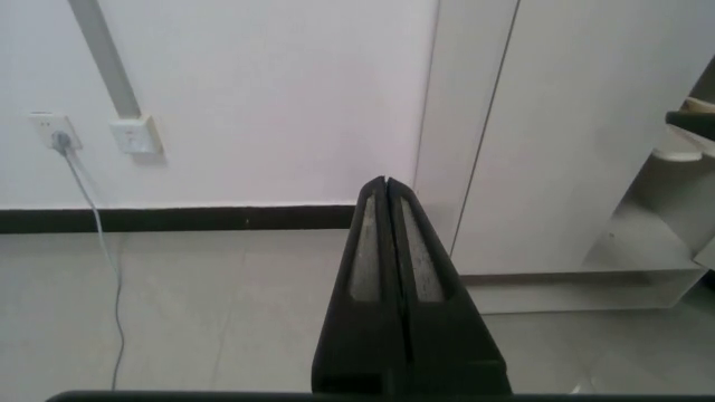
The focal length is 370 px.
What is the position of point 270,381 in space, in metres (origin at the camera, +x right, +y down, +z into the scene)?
(-0.159, 0.338, 0.686)

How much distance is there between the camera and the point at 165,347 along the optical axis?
0.723 metres

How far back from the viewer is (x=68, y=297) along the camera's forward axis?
0.789m

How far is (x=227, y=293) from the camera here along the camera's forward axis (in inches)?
31.91

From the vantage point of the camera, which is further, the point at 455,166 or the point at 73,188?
the point at 73,188

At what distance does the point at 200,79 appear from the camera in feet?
2.321

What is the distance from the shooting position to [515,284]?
2.756ft

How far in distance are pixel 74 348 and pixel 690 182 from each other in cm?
130.5

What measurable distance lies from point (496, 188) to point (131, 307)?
0.782m

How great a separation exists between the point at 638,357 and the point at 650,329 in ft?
0.303

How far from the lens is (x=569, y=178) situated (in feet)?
1.834

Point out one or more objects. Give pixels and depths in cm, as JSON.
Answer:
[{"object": "cabinet", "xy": [560, 133], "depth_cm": 50.3}]

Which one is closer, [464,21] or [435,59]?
[464,21]

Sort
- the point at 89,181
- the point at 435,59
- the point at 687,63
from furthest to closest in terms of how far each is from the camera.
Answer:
the point at 89,181 → the point at 435,59 → the point at 687,63

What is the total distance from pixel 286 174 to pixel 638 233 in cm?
82.0

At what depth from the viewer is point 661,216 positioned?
0.798 metres

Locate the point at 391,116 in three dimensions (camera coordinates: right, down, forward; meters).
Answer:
(0.081, -0.192, 0.780)

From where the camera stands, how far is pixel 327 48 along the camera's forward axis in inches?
27.21
